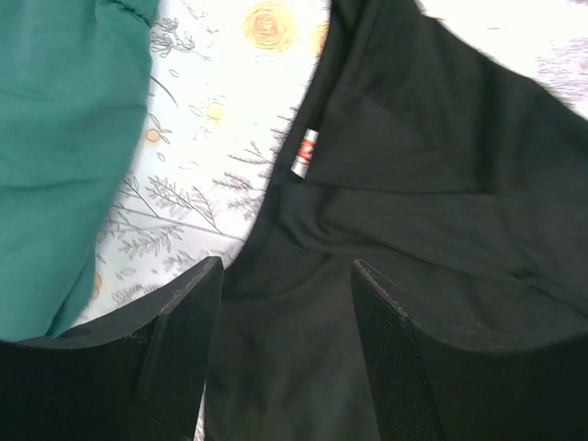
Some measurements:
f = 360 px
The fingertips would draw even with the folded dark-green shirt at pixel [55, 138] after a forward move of 6.3 cm.
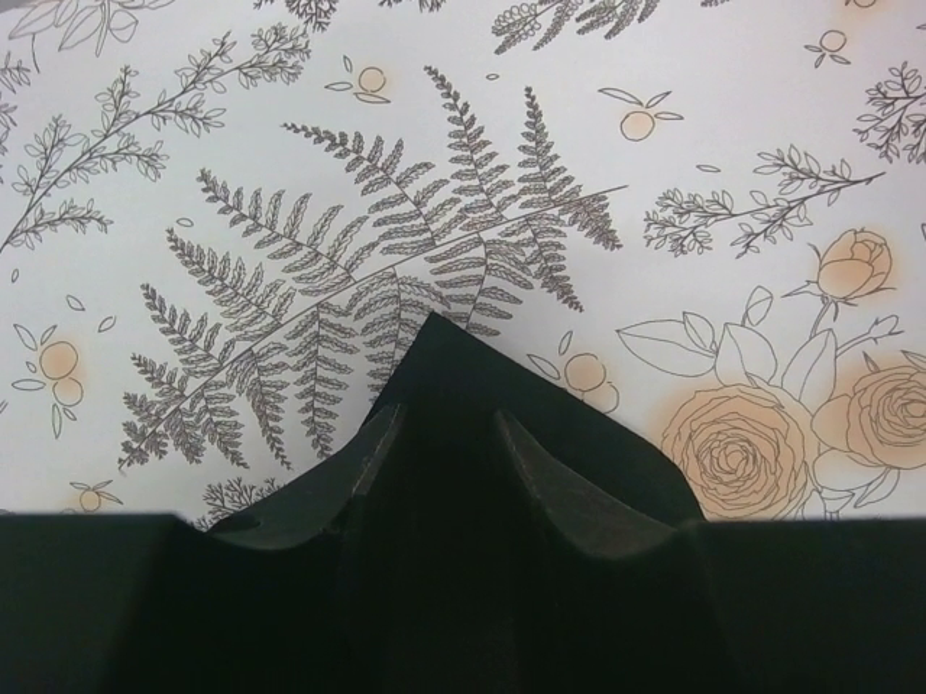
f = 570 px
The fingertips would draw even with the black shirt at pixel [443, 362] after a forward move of 1.4 cm.
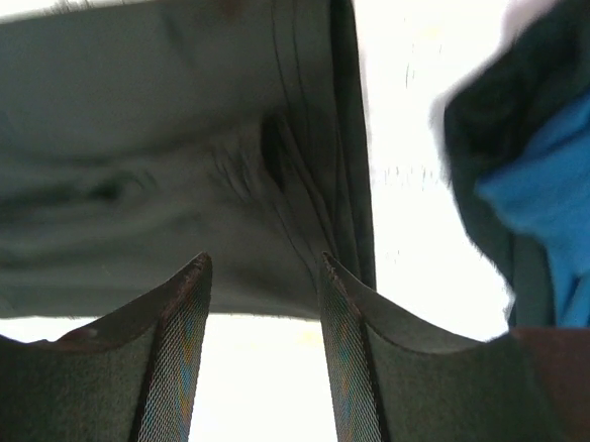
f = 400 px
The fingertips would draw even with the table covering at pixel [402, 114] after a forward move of 4.6 cm.
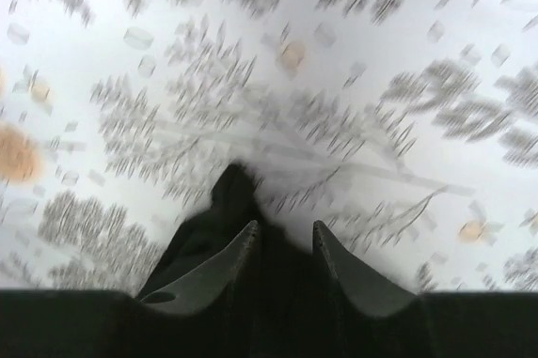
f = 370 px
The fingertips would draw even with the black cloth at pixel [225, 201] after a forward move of 1.7 cm.
